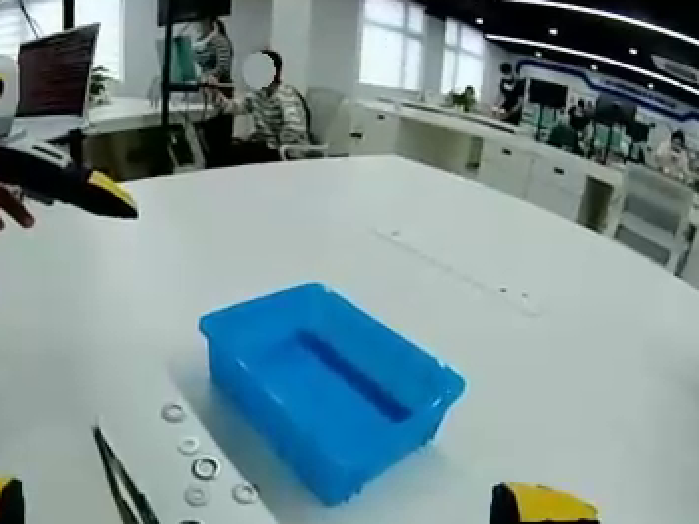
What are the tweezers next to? The tweezers are next to the small metal washers.
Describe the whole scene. A large white table holds a blue plastic bin, a pair of dark tweezers and several small ring-shaped washers. Black and yellow gripper parts show at the edges of the view. Behind the table are people, desks, monitors and bright windows.
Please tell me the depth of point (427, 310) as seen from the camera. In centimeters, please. About 46.9 centimeters
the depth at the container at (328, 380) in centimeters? About 33.2 centimeters
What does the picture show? An open blue plastic bin sits on a white table in an office-like room, with tweezers and small metal rings nearby.
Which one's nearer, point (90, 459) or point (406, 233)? Point (90, 459)
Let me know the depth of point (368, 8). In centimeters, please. About 466.6 centimeters
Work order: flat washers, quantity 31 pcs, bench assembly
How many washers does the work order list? 31 pcs
